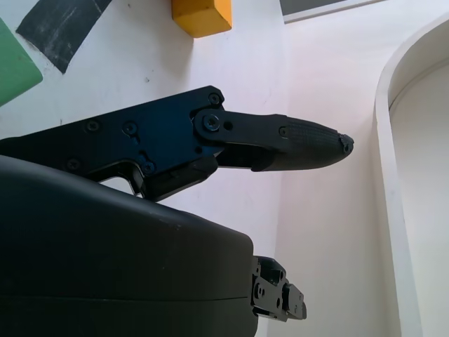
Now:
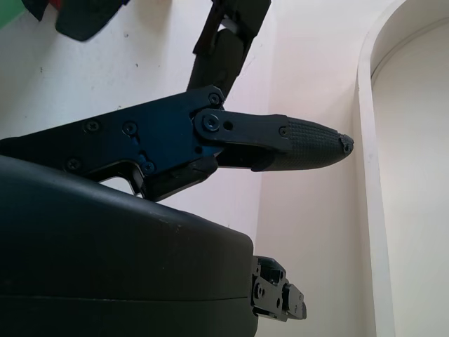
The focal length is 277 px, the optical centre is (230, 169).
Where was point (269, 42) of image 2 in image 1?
[285, 77]
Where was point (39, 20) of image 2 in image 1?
[63, 72]
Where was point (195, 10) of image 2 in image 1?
[215, 51]
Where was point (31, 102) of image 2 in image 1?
hidden
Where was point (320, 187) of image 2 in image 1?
[339, 223]
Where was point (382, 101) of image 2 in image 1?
[402, 134]
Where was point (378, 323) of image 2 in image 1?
out of view
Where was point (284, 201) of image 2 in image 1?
[301, 237]
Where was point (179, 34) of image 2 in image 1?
[198, 75]
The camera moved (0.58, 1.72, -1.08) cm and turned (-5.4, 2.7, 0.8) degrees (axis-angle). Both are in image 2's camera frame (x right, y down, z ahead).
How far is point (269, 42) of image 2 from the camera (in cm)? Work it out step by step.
Match in image 1: (285, 77)
Lens distortion: small
Without the rotation = (285, 77) rotated by (5.4, -2.7, -0.8) degrees = (272, 47)
Disparity in y = 47 - 42 = 5 px, too small to triangulate
Estimated depth: about 67.1 cm
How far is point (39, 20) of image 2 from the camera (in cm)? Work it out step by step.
Match in image 1: (63, 72)
Lens distortion: small
Without the rotation = (63, 72) rotated by (5.4, -2.7, -0.8) degrees = (36, 41)
Disparity in y = 41 - 20 = 21 px
Pixels from centre = 41 - 169 = -128 px
Depth = (focal length * move down - pixels from centre * move ahead) / disparity = (277 * 1.72 - (-128) * (-1.08)) / 21 = (476.44 - 138.24) / 21 = 338.2 / 21 = 16.1 cm
